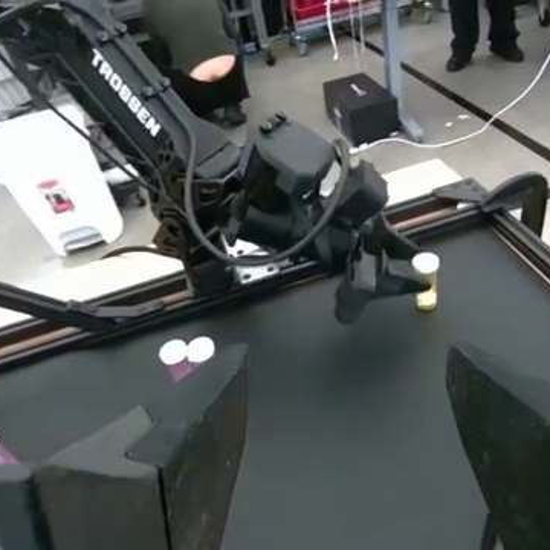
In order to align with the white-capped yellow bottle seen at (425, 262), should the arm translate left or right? right
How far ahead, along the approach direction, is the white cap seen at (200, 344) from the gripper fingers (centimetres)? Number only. 33.1
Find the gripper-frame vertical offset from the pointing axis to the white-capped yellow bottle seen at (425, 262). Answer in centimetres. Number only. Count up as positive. -11.4
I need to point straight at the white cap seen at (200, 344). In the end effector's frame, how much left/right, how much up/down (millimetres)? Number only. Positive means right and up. [-108, -174]
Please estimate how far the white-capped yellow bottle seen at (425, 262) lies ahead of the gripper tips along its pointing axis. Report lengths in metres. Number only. 0.404
